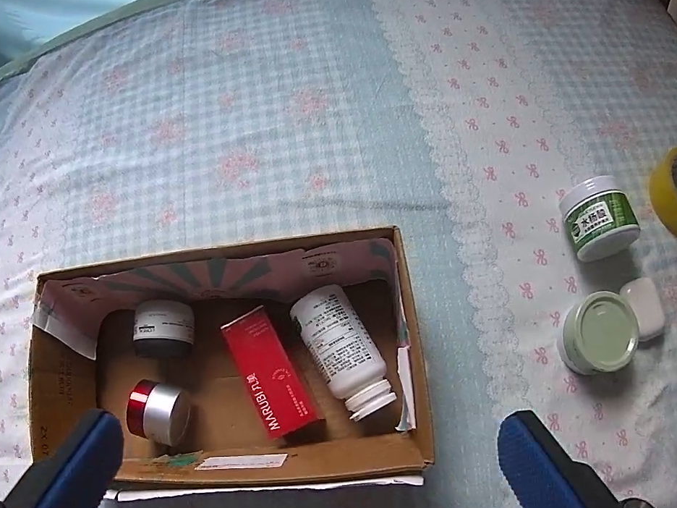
Input: In the horizontal range covered by the pale green jar at (600, 333) and the white bottle at (344, 351), is the pale green jar at (600, 333) at the left or right end?
Output: right
Input: Bucketing x into two bins where bin 0 is the right half, which does the small white case at (644, 316) fall in, column 1 or column 0?
Output: column 0
Input: Should a person facing the camera turn right to look at the pale green jar at (600, 333)?
Output: no
Input: Which of the white bottle at (344, 351) or the green-labelled jar at (598, 218) does not have the other one to its left, from the camera's view?
Output: the white bottle
Input: If you stood in front of the camera looking at it, would the green-labelled jar at (598, 218) be on your right?
Output: no
